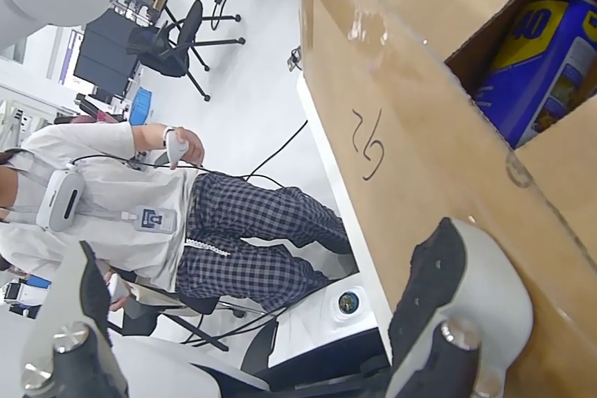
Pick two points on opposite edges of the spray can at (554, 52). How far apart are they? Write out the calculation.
True size: about 6.1 cm
Edge pixels: (510, 30), (588, 70)
Size in the image = sqrt((588 - 510)^2 + (70 - 30)^2) = 88 px
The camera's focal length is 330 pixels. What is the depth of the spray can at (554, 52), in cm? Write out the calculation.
Distance from the camera = focal length * true size / size in the image = 330 * 6.1 / 88 = 22.9 cm
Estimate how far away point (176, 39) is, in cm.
271.0
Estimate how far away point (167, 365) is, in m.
0.397
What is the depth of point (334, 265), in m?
1.049
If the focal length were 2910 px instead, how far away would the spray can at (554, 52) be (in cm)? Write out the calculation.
Distance from the camera = focal length * true size / size in the image = 2910 * 6.1 / 88 = 201.7 cm
